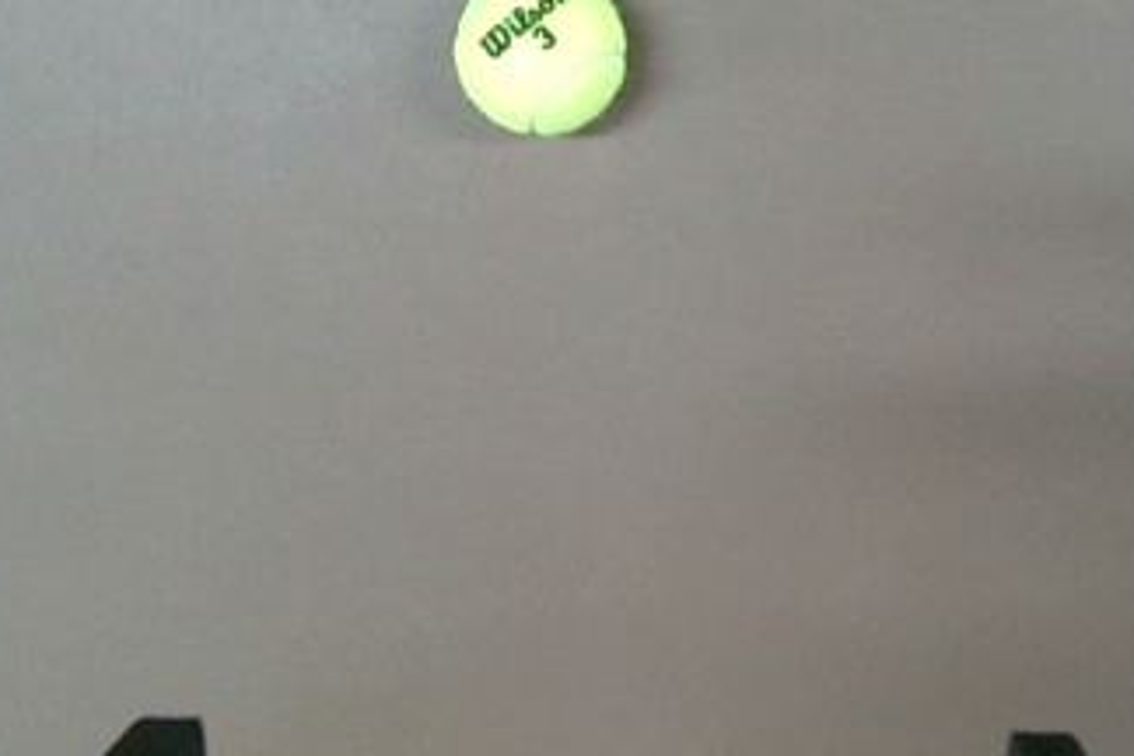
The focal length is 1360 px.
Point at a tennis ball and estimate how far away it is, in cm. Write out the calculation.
Pixel: (537, 33)
Edges: (456, 50), (624, 50)
Size in the image = 624 − 456 = 168 px
Physical size ≈ 6.6 cm
Distance from the camera = focal length × physical size / size in the image = 1360 × 6.6 / 168 = 53.4 cm
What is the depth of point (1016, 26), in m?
0.58
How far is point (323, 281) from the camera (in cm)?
60.5
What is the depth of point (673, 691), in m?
0.63
